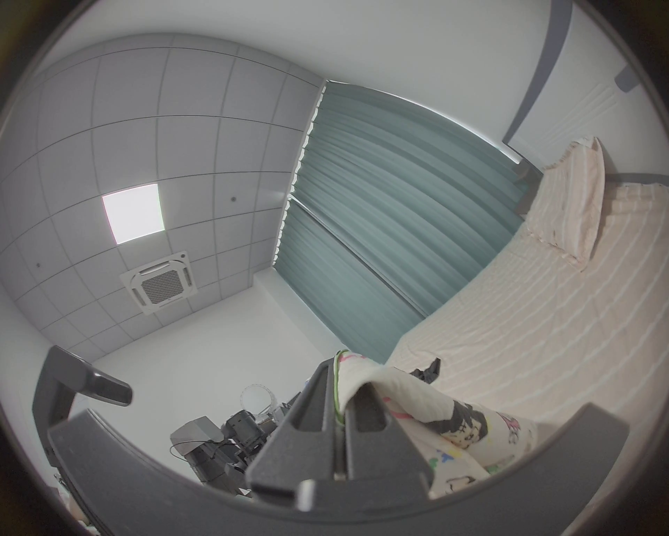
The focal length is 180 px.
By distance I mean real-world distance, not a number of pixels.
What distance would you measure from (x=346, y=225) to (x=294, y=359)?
2.35m

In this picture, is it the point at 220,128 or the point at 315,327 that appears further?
the point at 315,327

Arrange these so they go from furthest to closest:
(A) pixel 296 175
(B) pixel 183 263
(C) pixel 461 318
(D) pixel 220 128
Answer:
(A) pixel 296 175, (B) pixel 183 263, (D) pixel 220 128, (C) pixel 461 318

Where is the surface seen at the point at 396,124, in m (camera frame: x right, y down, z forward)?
(0.611, -1.399, 1.414)

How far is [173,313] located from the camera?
228.0 centimetres

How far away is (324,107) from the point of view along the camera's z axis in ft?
5.81

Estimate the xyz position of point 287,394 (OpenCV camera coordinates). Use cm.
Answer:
(-73.4, 197.8, 241.8)

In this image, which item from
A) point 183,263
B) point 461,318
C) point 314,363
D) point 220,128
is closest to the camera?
point 461,318

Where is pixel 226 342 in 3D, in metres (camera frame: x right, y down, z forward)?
(-1.814, 1.249, 2.616)

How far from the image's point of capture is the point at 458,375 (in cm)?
56.3

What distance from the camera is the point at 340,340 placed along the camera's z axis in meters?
3.04

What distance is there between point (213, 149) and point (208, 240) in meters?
1.19

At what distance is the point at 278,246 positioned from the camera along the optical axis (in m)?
3.30

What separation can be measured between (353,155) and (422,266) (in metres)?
1.43

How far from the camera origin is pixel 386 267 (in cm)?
203.8

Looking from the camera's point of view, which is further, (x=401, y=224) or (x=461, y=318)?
(x=401, y=224)

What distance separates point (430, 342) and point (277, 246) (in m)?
2.99

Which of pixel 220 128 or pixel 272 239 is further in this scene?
pixel 272 239

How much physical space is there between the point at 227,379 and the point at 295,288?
6.450 ft

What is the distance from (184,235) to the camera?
5.750ft

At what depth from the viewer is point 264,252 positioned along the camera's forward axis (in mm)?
3206

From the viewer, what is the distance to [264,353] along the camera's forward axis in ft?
9.00

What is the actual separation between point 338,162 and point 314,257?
140.8 cm
